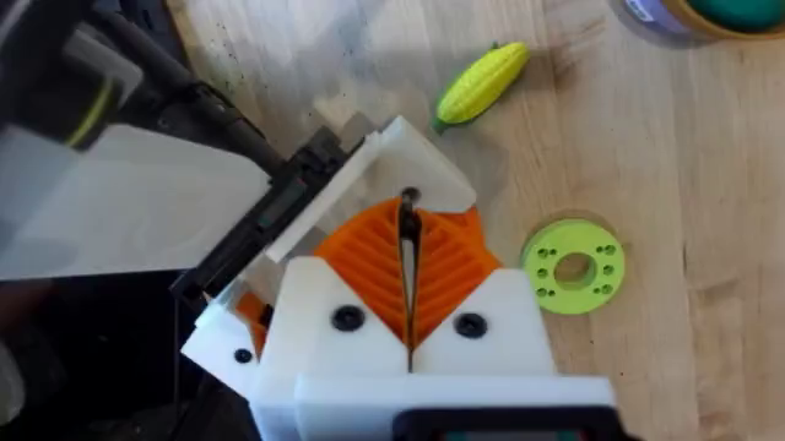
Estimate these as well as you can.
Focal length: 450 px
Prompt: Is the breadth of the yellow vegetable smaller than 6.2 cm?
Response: yes

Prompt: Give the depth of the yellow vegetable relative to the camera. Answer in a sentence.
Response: The camera is separated from the yellow vegetable by 34.4 cm.

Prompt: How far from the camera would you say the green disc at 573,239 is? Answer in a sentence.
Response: From where the picture was taken, the green disc at 573,239 is about 38.9 cm away.

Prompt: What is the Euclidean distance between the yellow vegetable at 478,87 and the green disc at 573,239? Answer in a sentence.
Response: From the yellow vegetable at 478,87 to the green disc at 573,239 it is 15.6 cm.

